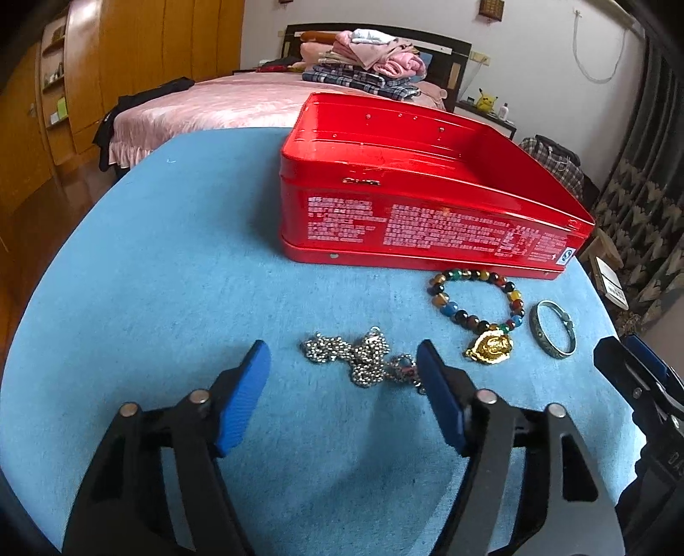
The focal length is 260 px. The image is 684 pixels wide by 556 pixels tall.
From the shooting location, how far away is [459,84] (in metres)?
1.532

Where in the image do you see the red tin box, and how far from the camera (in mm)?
(428, 205), 129 mm

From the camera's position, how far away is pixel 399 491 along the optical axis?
82 mm

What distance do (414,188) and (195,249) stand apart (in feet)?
0.468

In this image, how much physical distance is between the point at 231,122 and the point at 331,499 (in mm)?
688

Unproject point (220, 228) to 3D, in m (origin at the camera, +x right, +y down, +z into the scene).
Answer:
(-0.089, -0.038, 0.174)

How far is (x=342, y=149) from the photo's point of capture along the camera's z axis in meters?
0.291

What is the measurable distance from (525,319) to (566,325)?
50 mm

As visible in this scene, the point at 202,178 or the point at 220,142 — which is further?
the point at 220,142

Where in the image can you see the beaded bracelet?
[474,300]

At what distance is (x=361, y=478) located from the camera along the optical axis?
0.085 m

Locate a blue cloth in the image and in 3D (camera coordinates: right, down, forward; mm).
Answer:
(163, 264), at (-120, -11, 145)

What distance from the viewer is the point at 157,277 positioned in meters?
0.138

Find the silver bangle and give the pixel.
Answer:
(554, 326)

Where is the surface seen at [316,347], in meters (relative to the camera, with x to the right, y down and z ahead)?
(-0.013, 0.031, 0.120)

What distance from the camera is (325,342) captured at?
0.121 meters

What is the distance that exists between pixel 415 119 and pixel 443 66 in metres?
2.080

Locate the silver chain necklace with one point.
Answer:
[355, 354]

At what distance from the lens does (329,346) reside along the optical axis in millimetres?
120

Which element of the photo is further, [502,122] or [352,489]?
[502,122]

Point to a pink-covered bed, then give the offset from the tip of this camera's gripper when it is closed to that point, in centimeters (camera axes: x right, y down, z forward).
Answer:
(222,102), offset (-40.1, -62.4, 52.1)

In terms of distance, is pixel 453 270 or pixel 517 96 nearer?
pixel 453 270

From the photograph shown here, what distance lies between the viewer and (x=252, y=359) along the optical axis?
0.303 feet
